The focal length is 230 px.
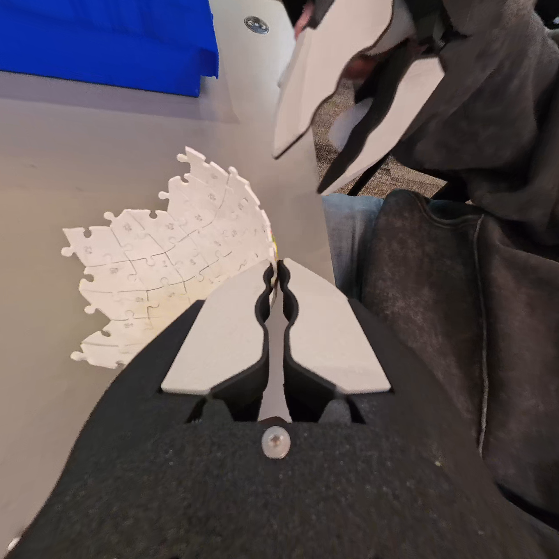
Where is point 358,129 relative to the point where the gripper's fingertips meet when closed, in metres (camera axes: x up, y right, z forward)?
(0.082, 0.050, 0.001)

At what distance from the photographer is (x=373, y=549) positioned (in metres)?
0.037

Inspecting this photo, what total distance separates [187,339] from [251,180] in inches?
8.36

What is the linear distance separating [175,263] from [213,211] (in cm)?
4.7

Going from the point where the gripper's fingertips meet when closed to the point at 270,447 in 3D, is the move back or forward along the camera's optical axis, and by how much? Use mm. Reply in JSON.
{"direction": "back", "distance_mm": 92}

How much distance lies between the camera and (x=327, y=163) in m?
1.231

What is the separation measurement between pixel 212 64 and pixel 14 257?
9.47 inches

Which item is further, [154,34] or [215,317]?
[154,34]

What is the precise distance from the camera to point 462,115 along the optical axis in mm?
237

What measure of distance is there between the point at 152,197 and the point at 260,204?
0.100 metres

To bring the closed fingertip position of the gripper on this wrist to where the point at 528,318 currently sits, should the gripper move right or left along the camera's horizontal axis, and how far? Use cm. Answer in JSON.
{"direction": "right", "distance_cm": 26.2}

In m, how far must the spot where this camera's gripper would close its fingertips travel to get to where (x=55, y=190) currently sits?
0.198

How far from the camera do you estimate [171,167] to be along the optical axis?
0.745 ft

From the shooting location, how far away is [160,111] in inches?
9.56

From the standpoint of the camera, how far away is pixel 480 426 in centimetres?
24.8

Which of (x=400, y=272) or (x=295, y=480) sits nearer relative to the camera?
(x=295, y=480)

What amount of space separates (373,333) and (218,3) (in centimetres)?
48.1

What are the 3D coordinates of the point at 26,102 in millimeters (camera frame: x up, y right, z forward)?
(156, -223, 207)

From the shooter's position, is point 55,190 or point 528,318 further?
point 528,318

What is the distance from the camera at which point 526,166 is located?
0.859 feet

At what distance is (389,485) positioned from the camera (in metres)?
0.043

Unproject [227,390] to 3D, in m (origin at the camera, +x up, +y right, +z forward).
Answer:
(-0.030, -0.014, 0.064)

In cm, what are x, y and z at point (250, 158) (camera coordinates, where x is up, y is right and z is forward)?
(13.3, -3.2, 25.7)

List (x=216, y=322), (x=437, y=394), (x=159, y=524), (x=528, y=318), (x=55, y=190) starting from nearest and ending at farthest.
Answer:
(x=159, y=524) → (x=437, y=394) → (x=216, y=322) → (x=55, y=190) → (x=528, y=318)

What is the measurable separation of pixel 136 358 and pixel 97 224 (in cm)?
17.5

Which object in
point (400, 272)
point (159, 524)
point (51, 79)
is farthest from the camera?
point (400, 272)

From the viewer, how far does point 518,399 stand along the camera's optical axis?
0.772 ft
